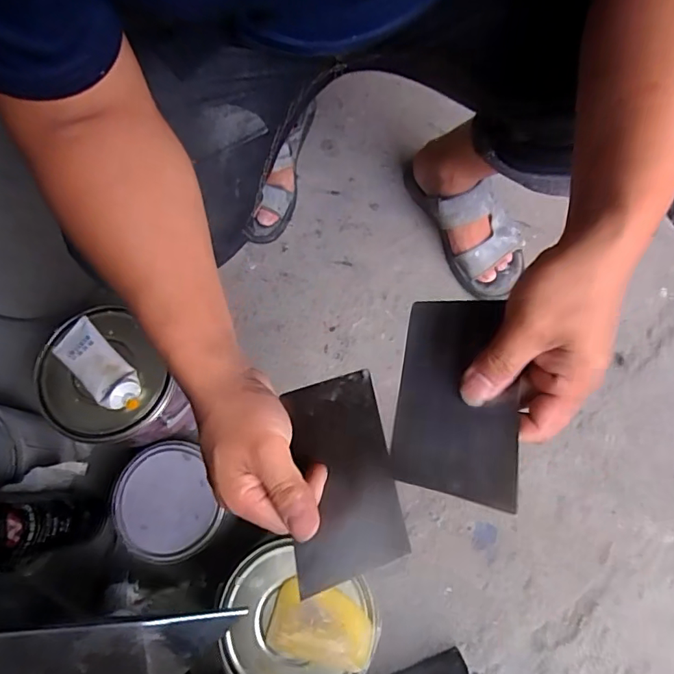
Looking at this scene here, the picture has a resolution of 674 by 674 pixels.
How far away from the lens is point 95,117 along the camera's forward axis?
0.314 metres

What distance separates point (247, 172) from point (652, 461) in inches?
25.48

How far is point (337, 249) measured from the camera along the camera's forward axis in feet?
2.501

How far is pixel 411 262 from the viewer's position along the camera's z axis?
2.492 ft

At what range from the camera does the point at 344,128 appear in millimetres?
827

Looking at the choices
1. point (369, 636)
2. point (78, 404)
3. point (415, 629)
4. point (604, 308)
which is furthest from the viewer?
point (415, 629)

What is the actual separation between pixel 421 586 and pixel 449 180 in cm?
53.7

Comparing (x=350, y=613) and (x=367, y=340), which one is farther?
(x=367, y=340)

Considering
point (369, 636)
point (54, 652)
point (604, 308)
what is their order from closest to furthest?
point (604, 308) < point (54, 652) < point (369, 636)

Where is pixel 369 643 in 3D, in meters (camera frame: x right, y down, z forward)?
(0.031, 0.291, 0.466)

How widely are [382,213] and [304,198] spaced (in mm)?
127

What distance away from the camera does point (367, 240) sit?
0.766m

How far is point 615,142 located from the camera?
281 millimetres

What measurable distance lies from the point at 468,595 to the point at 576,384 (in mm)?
472

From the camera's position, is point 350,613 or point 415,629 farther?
point 415,629

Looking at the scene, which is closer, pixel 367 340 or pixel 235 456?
pixel 235 456

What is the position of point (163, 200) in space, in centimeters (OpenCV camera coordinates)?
(-12.1, -9.5, 34.2)

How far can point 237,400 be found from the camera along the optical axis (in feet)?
1.014

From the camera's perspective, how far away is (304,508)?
293mm

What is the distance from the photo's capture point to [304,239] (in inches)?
30.37

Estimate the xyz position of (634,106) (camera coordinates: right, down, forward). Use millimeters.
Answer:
(169, -131, 279)

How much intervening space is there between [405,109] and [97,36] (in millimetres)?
653

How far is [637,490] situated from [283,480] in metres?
0.581
